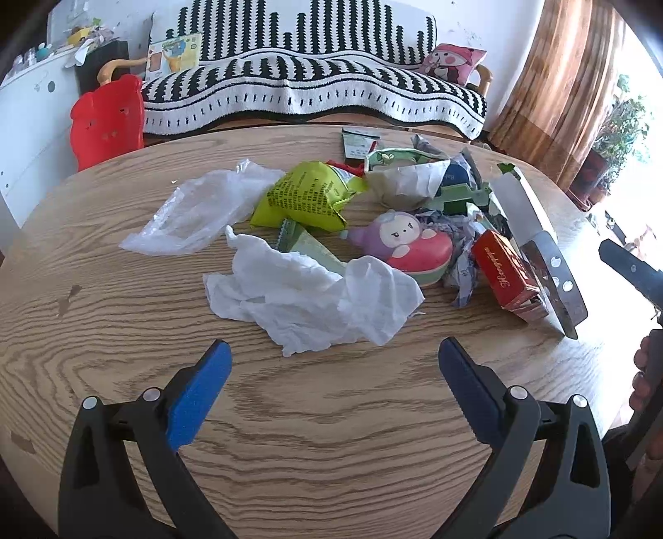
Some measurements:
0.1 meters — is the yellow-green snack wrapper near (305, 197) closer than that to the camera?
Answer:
Nope.
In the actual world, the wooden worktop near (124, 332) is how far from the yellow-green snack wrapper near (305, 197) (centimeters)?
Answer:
Looks like 17.1 centimeters.
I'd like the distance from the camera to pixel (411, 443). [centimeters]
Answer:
12.3 centimeters, roughly.
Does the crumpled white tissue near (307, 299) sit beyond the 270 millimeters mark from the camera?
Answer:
Nope.
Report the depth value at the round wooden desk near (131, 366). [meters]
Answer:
Around 0.126 meters.
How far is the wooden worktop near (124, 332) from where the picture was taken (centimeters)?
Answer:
Around 13.9 centimeters.
